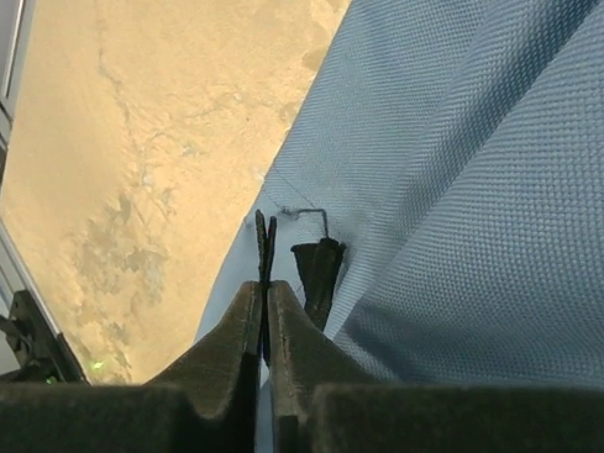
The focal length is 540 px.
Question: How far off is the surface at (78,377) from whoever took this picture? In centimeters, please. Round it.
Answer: It's roughly 44 centimeters from the lens.

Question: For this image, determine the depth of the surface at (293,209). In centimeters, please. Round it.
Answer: It's about 20 centimeters away.

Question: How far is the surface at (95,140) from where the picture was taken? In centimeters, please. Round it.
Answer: Its depth is about 37 centimeters.

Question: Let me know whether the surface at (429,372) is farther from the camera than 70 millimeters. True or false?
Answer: true

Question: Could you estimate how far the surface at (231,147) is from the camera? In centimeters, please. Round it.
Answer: 28 centimeters or so.

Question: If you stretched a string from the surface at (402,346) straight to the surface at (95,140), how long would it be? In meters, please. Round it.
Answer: My estimate is 0.31 meters.

